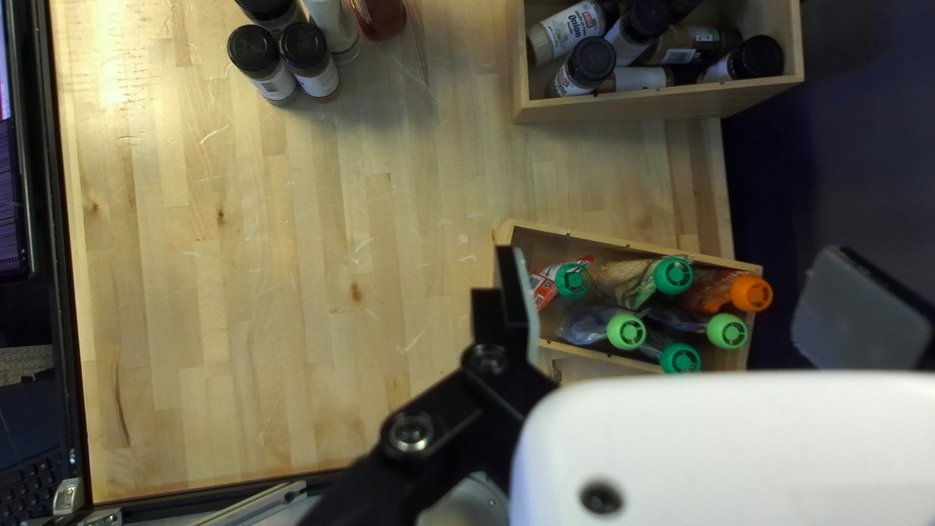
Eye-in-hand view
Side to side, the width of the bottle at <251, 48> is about 3.8 cm.
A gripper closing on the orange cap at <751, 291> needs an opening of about 3.6 cm.
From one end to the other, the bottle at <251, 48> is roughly 8.6 cm.
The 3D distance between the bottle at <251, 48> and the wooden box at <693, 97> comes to 44.6 cm.
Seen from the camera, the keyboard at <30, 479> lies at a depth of 55.7 cm.
